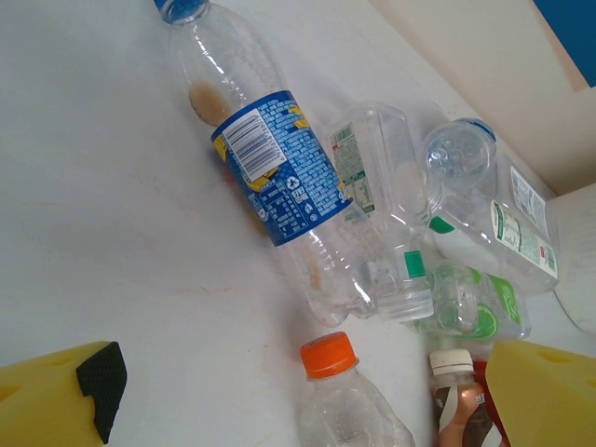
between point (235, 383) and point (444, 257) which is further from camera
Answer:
point (444, 257)
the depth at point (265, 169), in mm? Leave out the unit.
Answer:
202
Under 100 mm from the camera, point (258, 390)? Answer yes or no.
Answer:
No.
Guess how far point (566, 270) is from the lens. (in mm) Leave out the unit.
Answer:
525
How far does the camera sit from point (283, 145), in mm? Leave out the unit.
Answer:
201
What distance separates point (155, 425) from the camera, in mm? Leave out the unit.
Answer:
172
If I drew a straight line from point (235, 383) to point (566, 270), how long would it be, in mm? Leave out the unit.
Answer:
533
